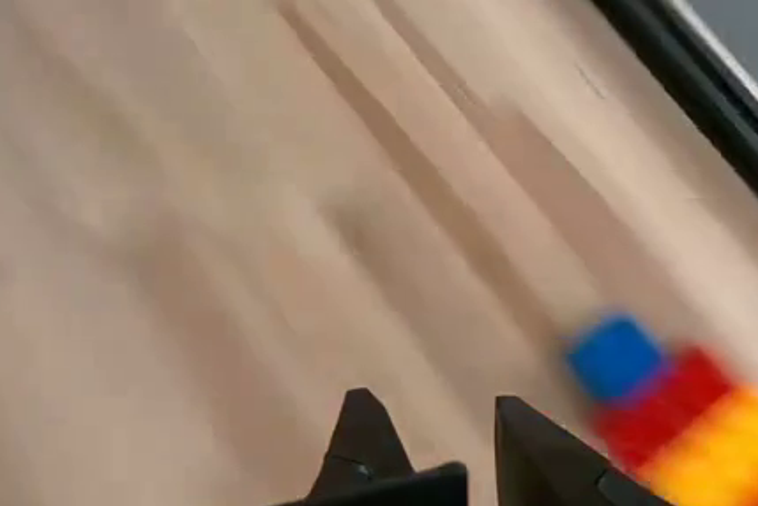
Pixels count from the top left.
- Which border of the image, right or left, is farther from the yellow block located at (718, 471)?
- Left
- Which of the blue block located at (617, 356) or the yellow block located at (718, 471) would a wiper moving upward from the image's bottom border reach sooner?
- The yellow block
